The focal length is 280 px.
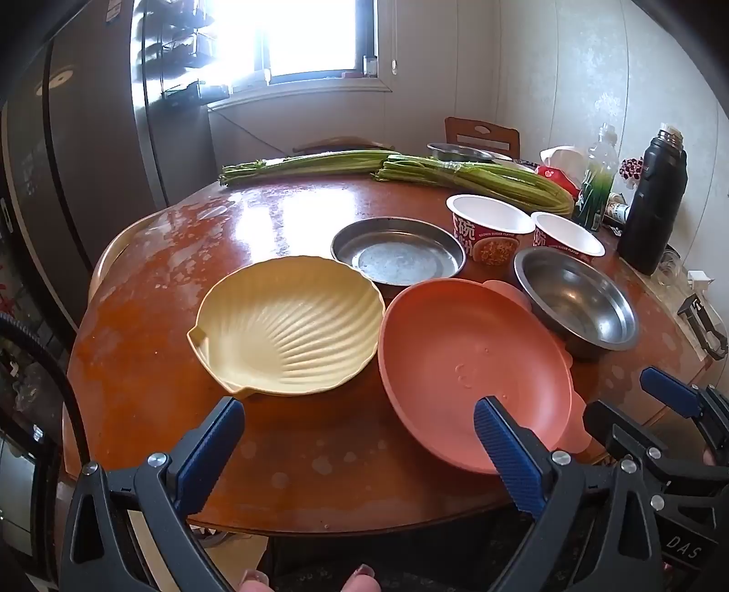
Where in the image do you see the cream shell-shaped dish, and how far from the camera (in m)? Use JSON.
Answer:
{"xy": [292, 326], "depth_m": 0.215}

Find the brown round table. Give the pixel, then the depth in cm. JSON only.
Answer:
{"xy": [292, 456], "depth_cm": 14.7}

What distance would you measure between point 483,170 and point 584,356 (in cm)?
41.4

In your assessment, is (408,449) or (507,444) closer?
(507,444)

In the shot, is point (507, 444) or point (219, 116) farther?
point (219, 116)

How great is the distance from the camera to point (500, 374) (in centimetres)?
18.3

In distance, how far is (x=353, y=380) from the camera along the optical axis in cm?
18.7

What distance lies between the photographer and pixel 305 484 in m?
0.135

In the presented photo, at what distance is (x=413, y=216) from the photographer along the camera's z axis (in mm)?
385

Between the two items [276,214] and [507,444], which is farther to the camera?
[276,214]

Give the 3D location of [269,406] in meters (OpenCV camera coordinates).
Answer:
(-0.061, 0.058, 0.171)

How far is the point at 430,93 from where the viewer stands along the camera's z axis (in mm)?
1068

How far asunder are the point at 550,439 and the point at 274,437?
165mm

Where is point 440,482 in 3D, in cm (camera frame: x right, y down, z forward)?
(4.5, 9.3, 13.5)

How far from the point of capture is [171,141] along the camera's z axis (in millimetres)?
689

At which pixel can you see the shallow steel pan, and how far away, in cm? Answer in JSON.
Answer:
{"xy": [399, 251], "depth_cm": 30.5}

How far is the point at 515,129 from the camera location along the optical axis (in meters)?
1.043

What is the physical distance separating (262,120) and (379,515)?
1513 millimetres

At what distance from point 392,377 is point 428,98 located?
5.019 feet

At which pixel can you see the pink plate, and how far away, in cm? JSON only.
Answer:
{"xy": [474, 369], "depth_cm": 18.6}

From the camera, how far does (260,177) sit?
54.1cm
